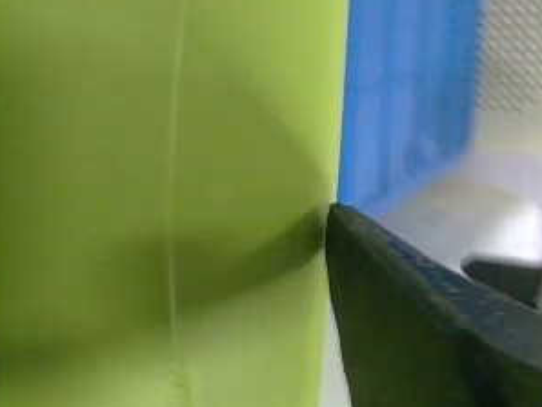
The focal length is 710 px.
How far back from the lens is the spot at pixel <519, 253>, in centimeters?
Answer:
around 76.2 cm
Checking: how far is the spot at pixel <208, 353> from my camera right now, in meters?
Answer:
around 0.134 m
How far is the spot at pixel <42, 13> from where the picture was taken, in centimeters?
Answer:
around 10.7 cm
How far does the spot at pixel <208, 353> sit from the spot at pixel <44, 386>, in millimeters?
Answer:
around 30 mm
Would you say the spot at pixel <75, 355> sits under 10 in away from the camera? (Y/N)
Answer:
Y
